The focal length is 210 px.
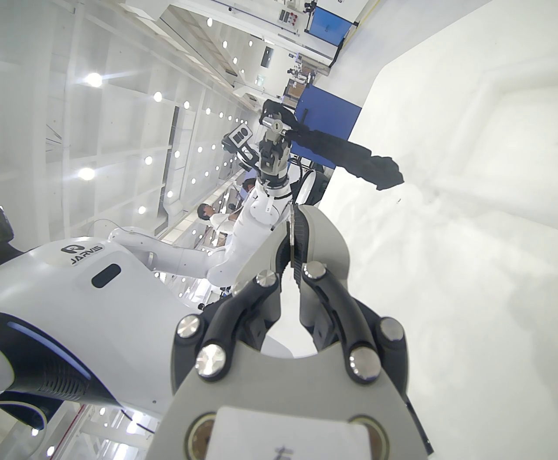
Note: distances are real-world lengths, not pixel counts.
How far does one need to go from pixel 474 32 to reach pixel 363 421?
0.581m

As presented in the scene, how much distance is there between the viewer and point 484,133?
0.887 feet

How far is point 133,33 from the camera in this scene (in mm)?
3042

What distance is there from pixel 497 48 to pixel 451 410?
489 millimetres

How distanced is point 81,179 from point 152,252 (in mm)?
3879

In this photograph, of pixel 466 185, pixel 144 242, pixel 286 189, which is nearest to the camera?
pixel 466 185

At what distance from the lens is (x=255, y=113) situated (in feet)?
21.106

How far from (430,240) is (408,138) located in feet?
0.840

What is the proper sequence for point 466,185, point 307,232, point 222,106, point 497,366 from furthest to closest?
point 222,106 → point 466,185 → point 497,366 → point 307,232

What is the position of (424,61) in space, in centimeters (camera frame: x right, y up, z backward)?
(34.1, 37.2, -47.1)

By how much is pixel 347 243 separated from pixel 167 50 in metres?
5.249

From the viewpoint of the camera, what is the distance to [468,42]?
34.4cm

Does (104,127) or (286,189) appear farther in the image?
(104,127)

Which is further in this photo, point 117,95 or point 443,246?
point 117,95

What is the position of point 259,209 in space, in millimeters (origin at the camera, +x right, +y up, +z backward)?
(-48, 22, -489)

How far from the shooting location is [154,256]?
0.603 meters

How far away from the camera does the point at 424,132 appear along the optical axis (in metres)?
0.396

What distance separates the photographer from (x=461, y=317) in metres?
0.219

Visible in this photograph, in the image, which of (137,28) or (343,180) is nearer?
(343,180)

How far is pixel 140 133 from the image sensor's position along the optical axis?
3.963 m

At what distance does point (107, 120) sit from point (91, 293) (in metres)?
4.209

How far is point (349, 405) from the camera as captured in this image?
0.155 ft

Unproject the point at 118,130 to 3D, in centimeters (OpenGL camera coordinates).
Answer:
(-285.3, 154.3, -349.8)
